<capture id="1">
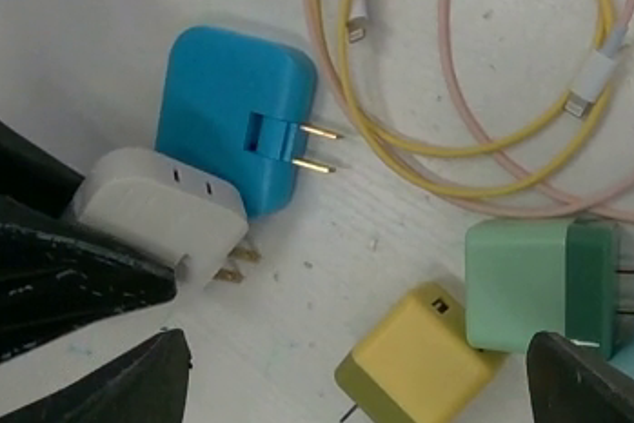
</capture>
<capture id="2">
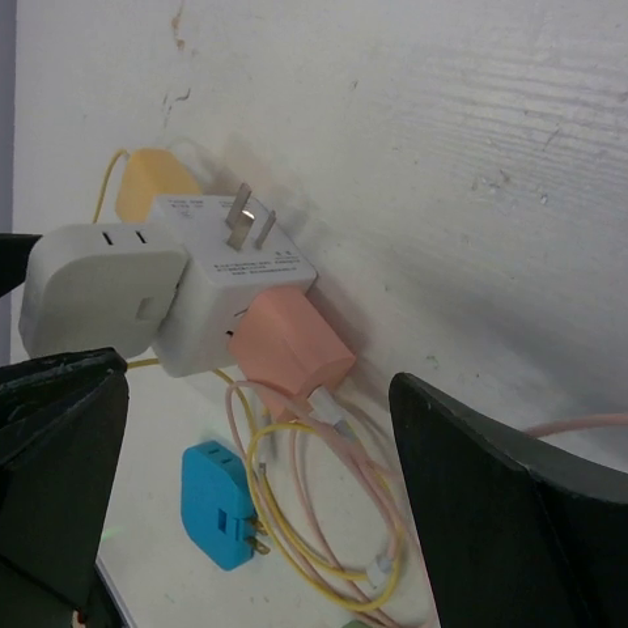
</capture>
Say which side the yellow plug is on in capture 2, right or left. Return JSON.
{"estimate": "left"}
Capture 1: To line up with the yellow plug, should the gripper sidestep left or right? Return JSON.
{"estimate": "right"}
